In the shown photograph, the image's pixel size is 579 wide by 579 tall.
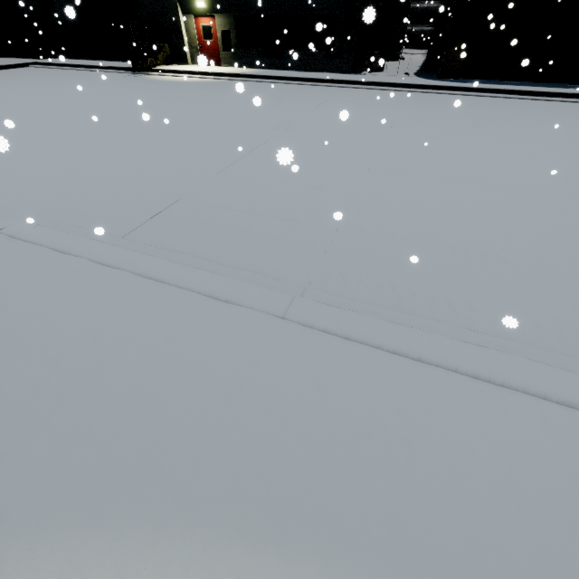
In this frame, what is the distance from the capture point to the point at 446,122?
31.0ft

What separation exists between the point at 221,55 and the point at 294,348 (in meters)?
21.9

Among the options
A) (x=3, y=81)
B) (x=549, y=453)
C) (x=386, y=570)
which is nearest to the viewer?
(x=386, y=570)

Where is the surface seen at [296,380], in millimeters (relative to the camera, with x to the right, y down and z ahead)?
(56, 748, 2383)

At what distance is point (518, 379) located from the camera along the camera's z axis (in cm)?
235

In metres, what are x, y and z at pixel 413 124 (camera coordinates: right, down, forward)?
(3.98, -5.28, 9.27)

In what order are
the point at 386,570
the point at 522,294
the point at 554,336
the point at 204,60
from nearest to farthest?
the point at 386,570
the point at 554,336
the point at 522,294
the point at 204,60

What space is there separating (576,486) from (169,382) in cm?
290

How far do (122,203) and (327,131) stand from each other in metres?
6.21

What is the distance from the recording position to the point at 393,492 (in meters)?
1.81

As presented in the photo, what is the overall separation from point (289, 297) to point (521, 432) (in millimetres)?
2155

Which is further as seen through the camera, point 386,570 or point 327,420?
point 327,420

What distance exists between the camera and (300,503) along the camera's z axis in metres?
1.78

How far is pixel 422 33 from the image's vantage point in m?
30.3

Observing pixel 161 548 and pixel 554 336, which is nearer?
pixel 161 548

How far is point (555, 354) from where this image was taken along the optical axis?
2.79m

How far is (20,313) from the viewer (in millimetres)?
2908

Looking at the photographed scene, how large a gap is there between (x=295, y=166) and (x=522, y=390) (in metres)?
5.26

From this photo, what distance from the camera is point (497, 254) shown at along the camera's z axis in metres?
4.11

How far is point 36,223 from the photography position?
4594 mm

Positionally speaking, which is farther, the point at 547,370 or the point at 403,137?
the point at 403,137

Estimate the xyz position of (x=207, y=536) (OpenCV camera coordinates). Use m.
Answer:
(-0.47, 1.42, 1.67)

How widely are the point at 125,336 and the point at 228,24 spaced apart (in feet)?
69.7
